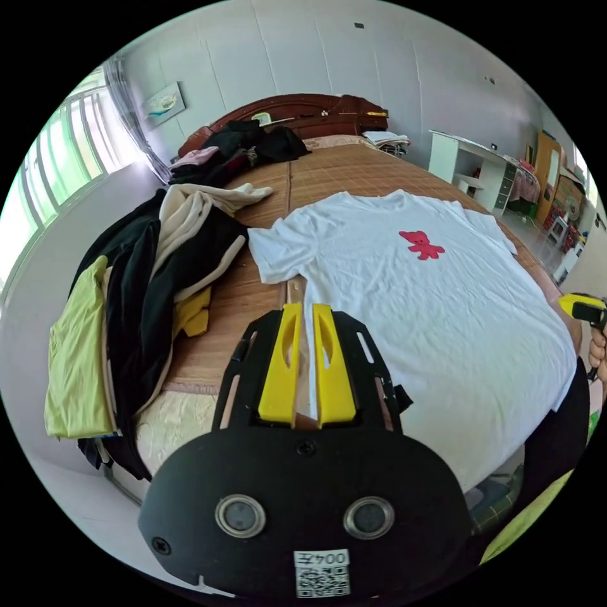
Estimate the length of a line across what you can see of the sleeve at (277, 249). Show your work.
Actual size ≈ 17.0 cm
Edges: (253, 258), (316, 236)
Apparent size = √((316 - 253)² + (258 - 236)²) = 67 px
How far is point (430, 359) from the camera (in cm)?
22.1
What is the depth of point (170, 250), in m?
0.338
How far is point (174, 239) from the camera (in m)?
0.351
